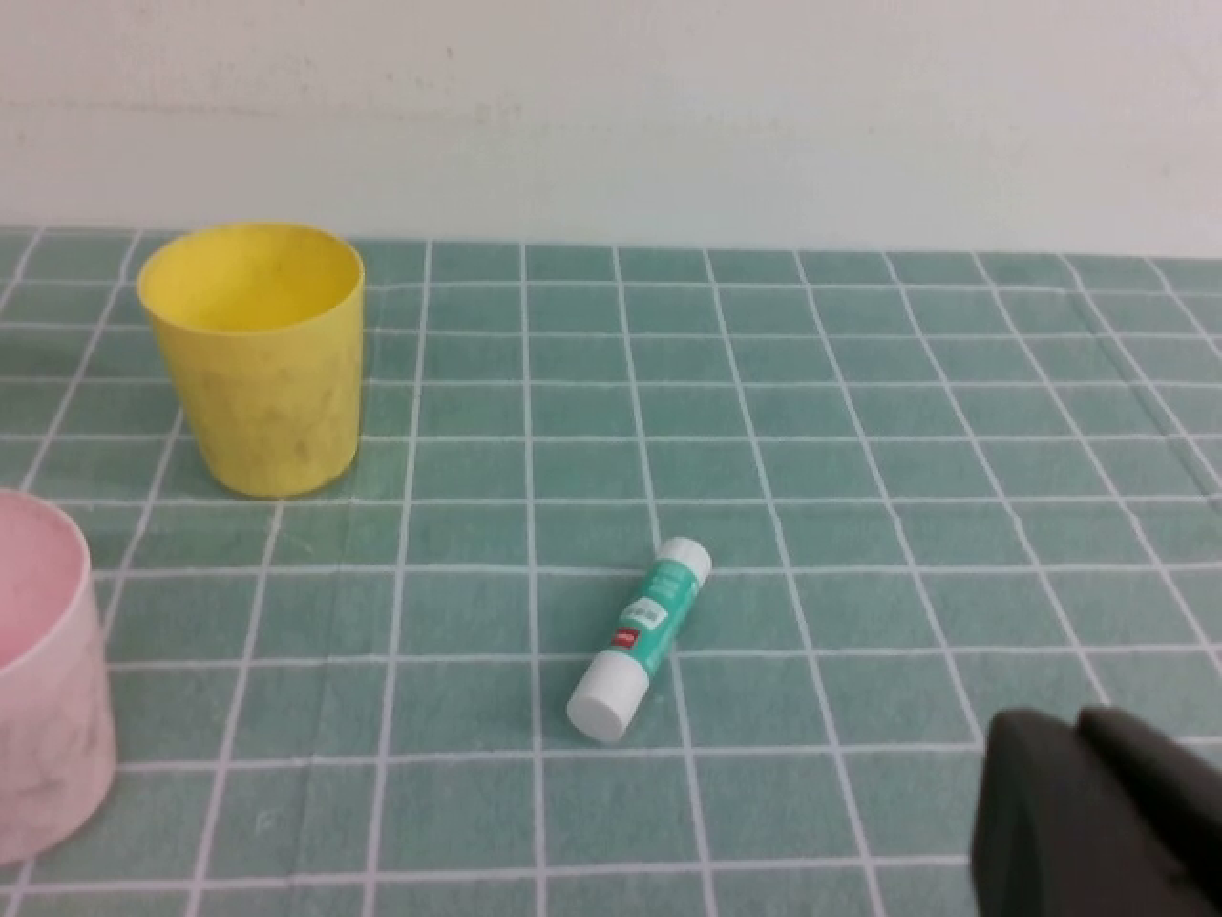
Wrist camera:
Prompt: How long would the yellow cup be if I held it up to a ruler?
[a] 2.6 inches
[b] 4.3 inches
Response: [b] 4.3 inches

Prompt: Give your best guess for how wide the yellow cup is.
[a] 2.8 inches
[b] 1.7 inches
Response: [a] 2.8 inches

